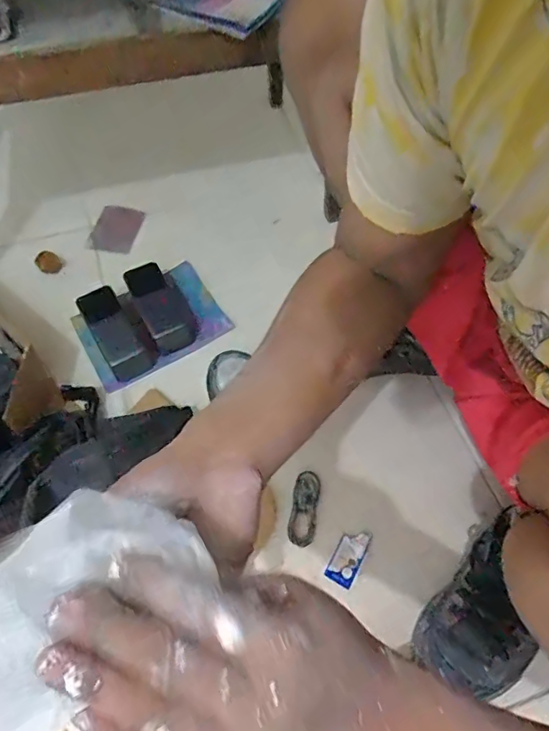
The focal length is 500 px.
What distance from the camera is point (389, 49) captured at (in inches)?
10.15

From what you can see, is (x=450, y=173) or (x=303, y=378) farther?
(x=303, y=378)

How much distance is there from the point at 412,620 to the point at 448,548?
0.10 metres

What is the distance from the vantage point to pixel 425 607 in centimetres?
56.5

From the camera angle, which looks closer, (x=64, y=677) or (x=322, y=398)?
(x=64, y=677)

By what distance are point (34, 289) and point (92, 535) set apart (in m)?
0.67

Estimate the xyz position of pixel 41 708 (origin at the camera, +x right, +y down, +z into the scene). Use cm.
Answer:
(-9.3, 13.7, 20.0)

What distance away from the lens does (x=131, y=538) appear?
0.777 feet

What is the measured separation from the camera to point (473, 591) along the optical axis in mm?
514

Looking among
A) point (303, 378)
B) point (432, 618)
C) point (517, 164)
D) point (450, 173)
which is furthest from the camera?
point (432, 618)

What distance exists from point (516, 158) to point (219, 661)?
26.2cm

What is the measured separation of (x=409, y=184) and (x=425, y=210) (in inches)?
0.90

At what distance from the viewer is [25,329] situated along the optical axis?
0.80 meters

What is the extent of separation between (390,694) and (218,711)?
0.315ft

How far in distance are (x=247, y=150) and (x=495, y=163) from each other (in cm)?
103.0

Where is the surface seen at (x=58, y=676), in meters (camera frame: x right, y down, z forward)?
(-0.085, 0.122, 0.196)

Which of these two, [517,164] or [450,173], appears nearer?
[517,164]

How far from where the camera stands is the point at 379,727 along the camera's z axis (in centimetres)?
24.3

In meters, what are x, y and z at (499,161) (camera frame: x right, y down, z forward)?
(0.111, -0.101, 0.246)

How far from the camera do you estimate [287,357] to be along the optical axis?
35.2cm

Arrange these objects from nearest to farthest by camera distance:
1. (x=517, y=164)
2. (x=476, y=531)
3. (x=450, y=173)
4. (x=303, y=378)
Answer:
(x=517, y=164) → (x=450, y=173) → (x=303, y=378) → (x=476, y=531)

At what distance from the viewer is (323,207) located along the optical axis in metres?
0.87

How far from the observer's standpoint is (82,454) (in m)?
0.59
